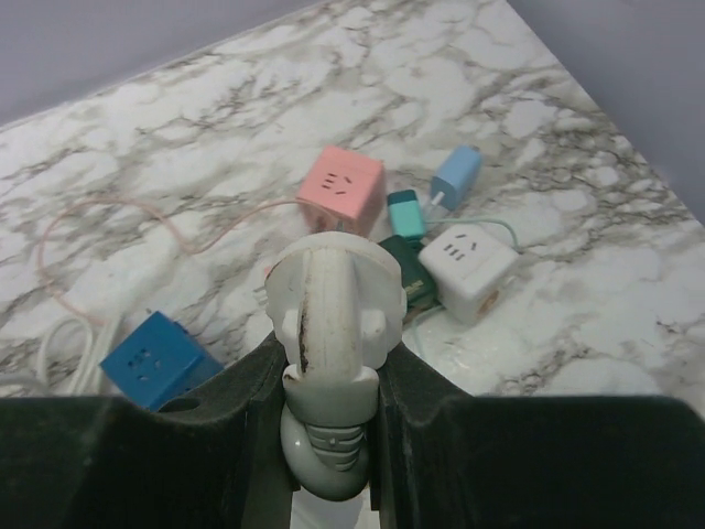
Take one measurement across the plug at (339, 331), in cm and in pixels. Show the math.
Actual span ≈ 6.4 cm
Endpoints: (328, 231), (358, 493)
Span in the image = √((358 - 328)² + (493 - 231)²) = 264 px
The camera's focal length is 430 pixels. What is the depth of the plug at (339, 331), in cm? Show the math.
Depth = focal length × actual span / span in the image = 430 × 6.4 / 264 = 10.4 cm
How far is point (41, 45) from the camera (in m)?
0.48
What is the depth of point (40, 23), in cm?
45.9
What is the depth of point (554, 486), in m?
0.03
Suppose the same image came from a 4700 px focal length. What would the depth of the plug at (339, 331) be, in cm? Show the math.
Depth = focal length × actual span / span in the image = 4700 × 6.4 / 264 = 113.9 cm
